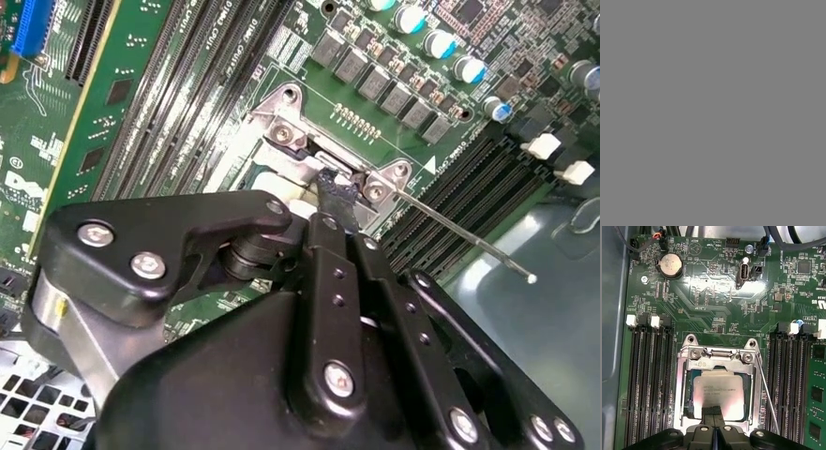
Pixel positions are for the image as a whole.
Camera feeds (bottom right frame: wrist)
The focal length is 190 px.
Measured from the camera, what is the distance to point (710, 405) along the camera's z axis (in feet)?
0.520

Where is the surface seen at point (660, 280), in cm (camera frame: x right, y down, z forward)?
(-5.0, -5.3, 16.9)

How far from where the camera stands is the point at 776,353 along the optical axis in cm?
16.9

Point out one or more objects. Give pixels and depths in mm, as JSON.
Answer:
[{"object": "cpu cover", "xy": [715, 355], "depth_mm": 163}, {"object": "thin locking lever", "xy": [766, 389], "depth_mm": 168}, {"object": "coin battery", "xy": [669, 264], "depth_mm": 164}]

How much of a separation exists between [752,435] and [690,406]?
0.072 metres

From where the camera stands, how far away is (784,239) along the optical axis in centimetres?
19.2

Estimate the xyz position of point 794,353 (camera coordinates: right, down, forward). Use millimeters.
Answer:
(71, 14, 168)

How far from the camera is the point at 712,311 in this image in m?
0.170

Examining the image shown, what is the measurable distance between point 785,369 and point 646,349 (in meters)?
0.125

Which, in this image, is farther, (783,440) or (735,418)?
(735,418)

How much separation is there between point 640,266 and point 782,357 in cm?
15.5

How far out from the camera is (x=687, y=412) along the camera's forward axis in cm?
16.0

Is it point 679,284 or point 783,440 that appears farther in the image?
point 679,284

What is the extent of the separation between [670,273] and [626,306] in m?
0.051

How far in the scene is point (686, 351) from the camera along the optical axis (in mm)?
163

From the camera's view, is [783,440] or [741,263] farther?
[741,263]

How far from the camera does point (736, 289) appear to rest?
0.567 ft

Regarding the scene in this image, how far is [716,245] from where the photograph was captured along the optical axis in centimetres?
17.4
